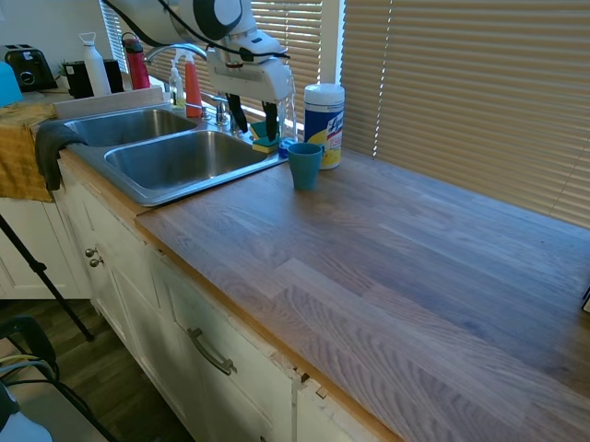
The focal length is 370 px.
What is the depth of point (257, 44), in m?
0.631
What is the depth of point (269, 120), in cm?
73.2
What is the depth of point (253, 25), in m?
0.640
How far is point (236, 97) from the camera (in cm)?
77.0
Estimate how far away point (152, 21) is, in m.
0.563
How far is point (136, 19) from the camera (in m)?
0.568
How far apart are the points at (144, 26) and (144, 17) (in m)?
0.015
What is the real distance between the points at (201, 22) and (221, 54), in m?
0.123
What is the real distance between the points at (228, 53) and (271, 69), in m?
0.085
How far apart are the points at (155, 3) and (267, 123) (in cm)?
27.9
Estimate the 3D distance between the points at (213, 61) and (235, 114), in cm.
11.5
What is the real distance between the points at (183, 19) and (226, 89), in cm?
21.6
